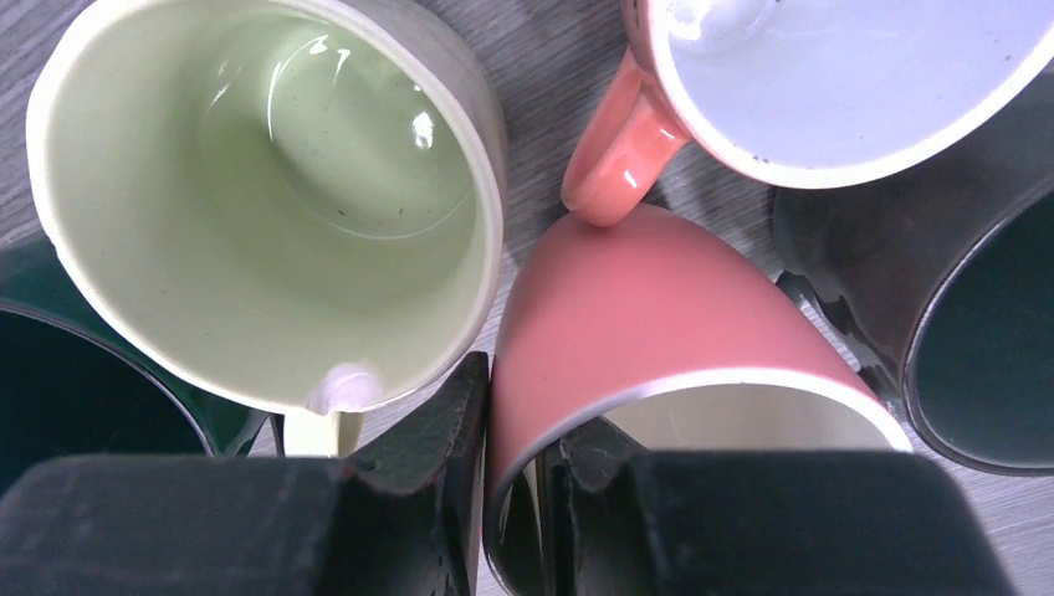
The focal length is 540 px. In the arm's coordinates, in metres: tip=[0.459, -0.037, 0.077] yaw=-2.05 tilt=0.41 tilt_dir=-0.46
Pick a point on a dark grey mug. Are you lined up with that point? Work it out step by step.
Dark grey mug: pixel (916, 251)
Spot straight below the gripper: (513, 280)
Gap right in the image ≈ 0.089 m
Gap up in the image ≈ 0.041 m
Image right, in the arm's axes = (cos(yaw), sin(yaw)) = (cos(-2.05), sin(-2.05)) = (-0.461, -0.887)
Image up, in the arm's axes = (-sin(yaw), cos(yaw)) = (0.887, -0.461)
Move = gap right × image right + gap up × image up = 0.089 × (-0.461, -0.887) + 0.041 × (0.887, -0.461) = (-0.005, -0.098) m
Target = tip + move = (0.459, -0.037) + (-0.005, -0.098) = (0.454, -0.135) m
Length of the move = √((-0.005)² + (-0.098)²) = 0.098 m
Lined up (within 0.02 m)? 0.098 ≥ 0.02, so no
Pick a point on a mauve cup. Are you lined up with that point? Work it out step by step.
Mauve cup: pixel (649, 319)
Spot straight below the gripper: (513, 280)
Gap right in the image ≈ 0.027 m
Gap up in the image ≈ 0.038 m, after correcting for the viewing angle (in raw pixels, the point is below the landing spot)
Image right, in the arm's axes = (cos(yaw), sin(yaw)) = (cos(-2.05), sin(-2.05)) = (-0.461, -0.887)
Image up, in the arm's axes = (-sin(yaw), cos(yaw)) = (0.887, -0.461)
Move = gap right × image right + gap up × image up = 0.027 × (-0.461, -0.887) + 0.038 × (0.887, -0.461) = (0.021, -0.041) m
Target = tip + move = (0.459, -0.037) + (0.021, -0.041) = (0.480, -0.078) m
Length of the move = √(0.021² + (-0.041)²) = 0.046 m
Lined up (within 0.02 m)? 0.046 ≥ 0.02, so no
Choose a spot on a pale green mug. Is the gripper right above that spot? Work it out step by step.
Pale green mug: pixel (265, 135)
Spot straight below the gripper: (513, 280)
Gap right in the image ≈ -0.078 m
Gap up in the image ≈ 0.055 m
Image right, in the arm's axes = (cos(yaw), sin(yaw)) = (cos(-2.05), sin(-2.05)) = (-0.461, -0.887)
Image up, in the arm's axes = (-sin(yaw), cos(yaw)) = (0.887, -0.461)
Move = gap right × image right + gap up × image up = -0.078 × (-0.461, -0.887) + 0.055 × (0.887, -0.461) = (0.085, 0.044) m
Target = tip + move = (0.459, -0.037) + (0.085, 0.044) = (0.544, 0.007) m
Length of the move = √(0.085² + 0.044²) = 0.096 m
Lined up (within 0.02 m)? 0.096 ≥ 0.02, so no
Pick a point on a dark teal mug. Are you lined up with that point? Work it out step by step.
Dark teal mug: pixel (93, 400)
Spot straight below the gripper: (513, 280)
Gap right in the image ≈ -0.144 m
Gap up in the image ≈ -0.029 m
Image right, in the arm's axes = (cos(yaw), sin(yaw)) = (cos(-2.05), sin(-2.05)) = (-0.461, -0.887)
Image up, in the arm's axes = (-sin(yaw), cos(yaw)) = (0.887, -0.461)
Move = gap right × image right + gap up × image up = -0.144 × (-0.461, -0.887) + (-0.029) × (0.887, -0.461) = (0.041, 0.141) m
Target = tip + move = (0.459, -0.037) + (0.041, 0.141) = (0.500, 0.104) m
Length of the move = √(0.041² + 0.141²) = 0.147 m
Lined up (within 0.02 m)? 0.147 ≥ 0.02, so no
